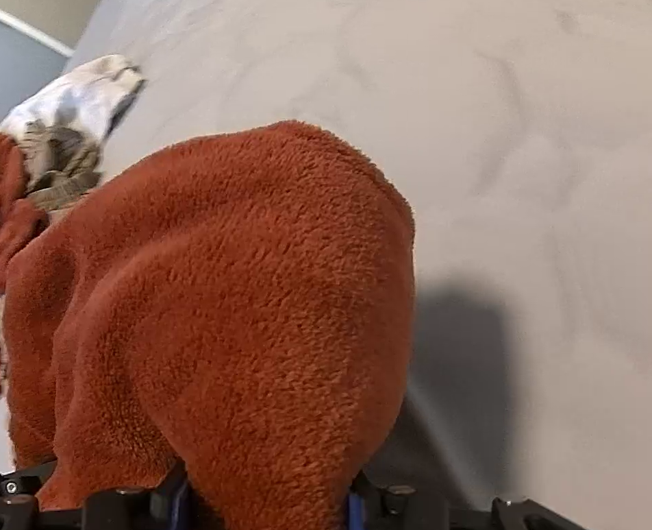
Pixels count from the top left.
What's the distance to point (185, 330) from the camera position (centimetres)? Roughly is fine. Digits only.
11

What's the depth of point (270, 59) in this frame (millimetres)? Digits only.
434

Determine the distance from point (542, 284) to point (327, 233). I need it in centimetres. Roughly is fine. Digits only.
14

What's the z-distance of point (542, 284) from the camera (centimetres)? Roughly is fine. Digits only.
21

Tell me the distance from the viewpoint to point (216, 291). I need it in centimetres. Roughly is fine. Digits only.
11

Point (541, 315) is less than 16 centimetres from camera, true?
no

